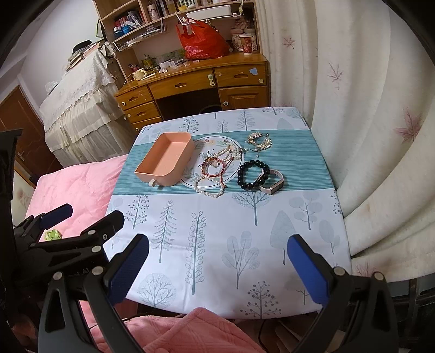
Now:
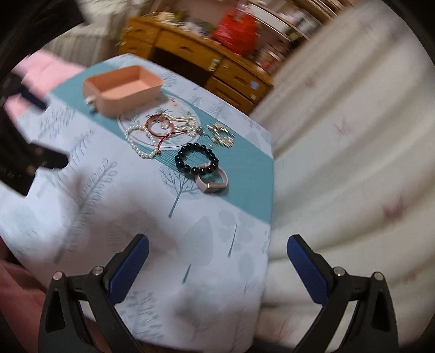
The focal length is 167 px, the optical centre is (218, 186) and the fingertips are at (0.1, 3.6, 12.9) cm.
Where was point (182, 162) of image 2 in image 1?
[244, 183]
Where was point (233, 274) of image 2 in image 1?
[318, 241]
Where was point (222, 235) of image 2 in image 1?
[298, 216]
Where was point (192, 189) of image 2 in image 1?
[262, 197]
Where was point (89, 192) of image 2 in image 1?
[195, 240]
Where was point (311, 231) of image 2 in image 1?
[359, 178]
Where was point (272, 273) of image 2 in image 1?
[348, 226]
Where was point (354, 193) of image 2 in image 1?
[372, 130]
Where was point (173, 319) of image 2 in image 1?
[285, 294]
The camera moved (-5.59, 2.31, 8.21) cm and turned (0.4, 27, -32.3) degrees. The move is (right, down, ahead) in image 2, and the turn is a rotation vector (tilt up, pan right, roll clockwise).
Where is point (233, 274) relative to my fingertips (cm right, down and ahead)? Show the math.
In image 1: (318, 241)
Lens distortion: too large to triangulate
Estimated depth: about 26.2 cm
Right of the camera: about 2.7 cm
Down from the camera: about 15.4 cm
Offset = (right, down, depth) - fingertips = (2.7, 15.4, 26.2) - (0.1, 3.6, 12.9) = (2.6, 11.8, 13.3) cm
If I closed now, would that point be between the fingertips? no
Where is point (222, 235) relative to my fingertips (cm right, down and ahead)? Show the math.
In image 1: (298, 216)
Lens distortion: too large to triangulate
Estimated depth: about 29.0 cm
Right of the camera: about 0.8 cm
Down from the camera: about 8.8 cm
Offset = (right, down, depth) - fingertips = (0.8, 8.8, 29.0) - (0.1, 3.6, 12.9) = (0.7, 5.2, 16.1) cm
If I closed now, would that point be between the fingertips? no
